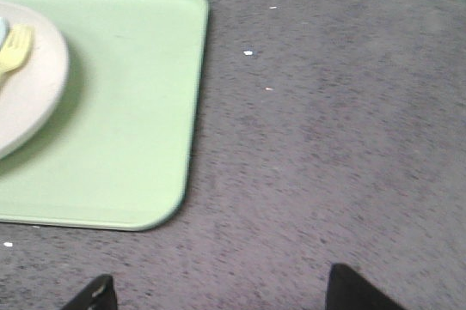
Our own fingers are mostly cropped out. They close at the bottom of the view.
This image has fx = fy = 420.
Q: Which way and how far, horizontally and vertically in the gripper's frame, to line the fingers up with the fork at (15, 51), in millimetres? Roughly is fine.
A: Left 184 mm, up 49 mm
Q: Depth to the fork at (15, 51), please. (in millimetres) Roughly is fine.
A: 377 mm
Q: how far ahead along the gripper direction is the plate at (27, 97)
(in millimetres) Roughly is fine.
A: 257 mm
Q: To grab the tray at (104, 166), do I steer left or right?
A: Left
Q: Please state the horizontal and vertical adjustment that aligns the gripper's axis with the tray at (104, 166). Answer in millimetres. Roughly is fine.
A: Left 91 mm, down 28 mm
